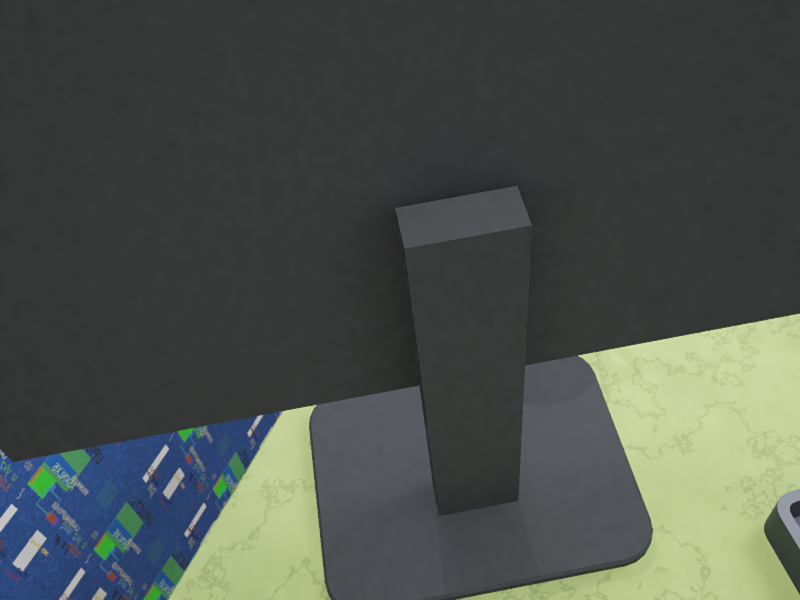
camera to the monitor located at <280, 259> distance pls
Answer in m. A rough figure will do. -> 0.37 metres from the camera.
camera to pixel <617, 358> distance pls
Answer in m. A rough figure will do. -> 0.63 metres from the camera.
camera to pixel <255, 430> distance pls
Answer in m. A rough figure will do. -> 1.13 metres from the camera.
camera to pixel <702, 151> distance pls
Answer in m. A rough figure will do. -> 0.36 metres from the camera.
